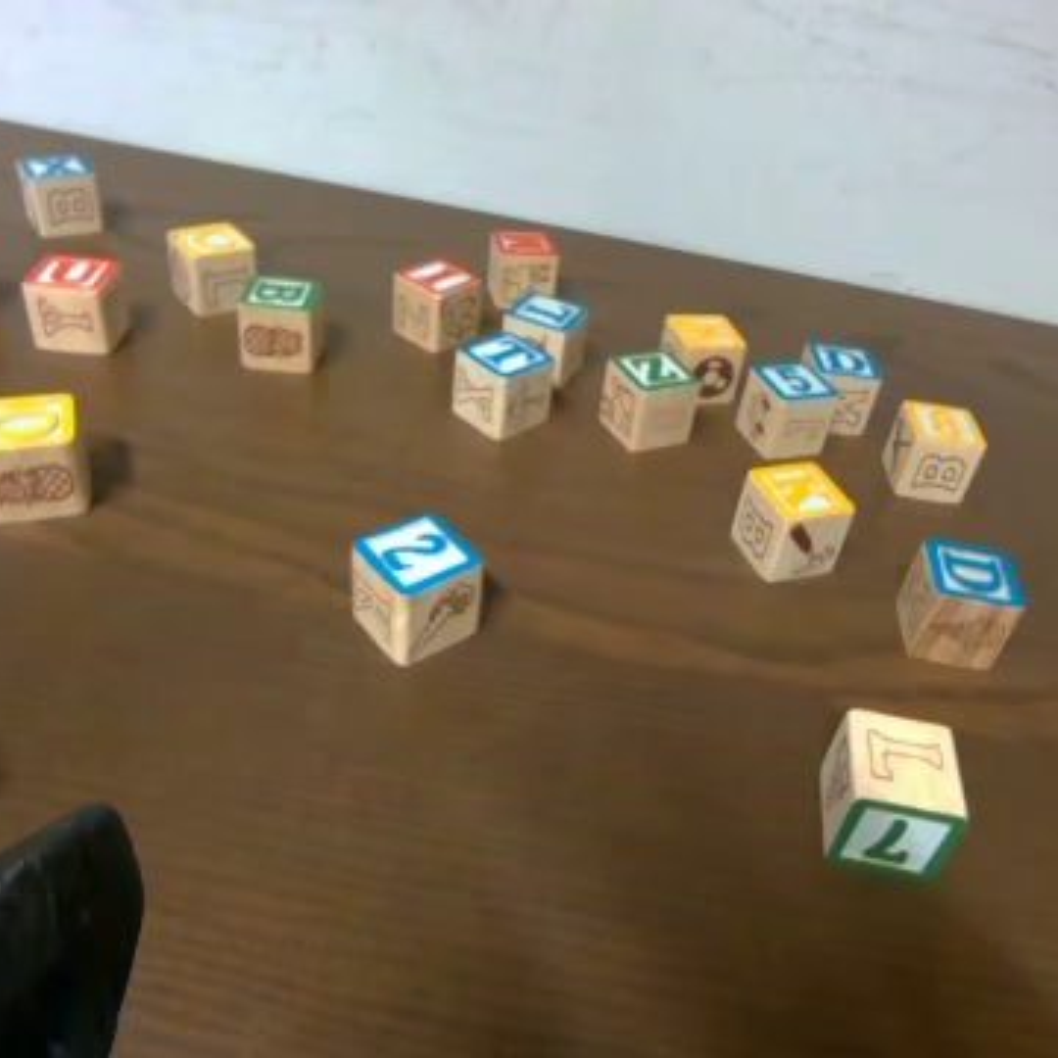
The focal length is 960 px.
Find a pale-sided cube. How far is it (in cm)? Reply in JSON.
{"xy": [412, 559], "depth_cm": 28.6}
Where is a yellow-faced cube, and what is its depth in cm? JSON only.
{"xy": [797, 509], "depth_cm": 33.6}
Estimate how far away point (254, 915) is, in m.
0.226
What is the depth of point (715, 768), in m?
0.280
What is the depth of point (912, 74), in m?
0.510
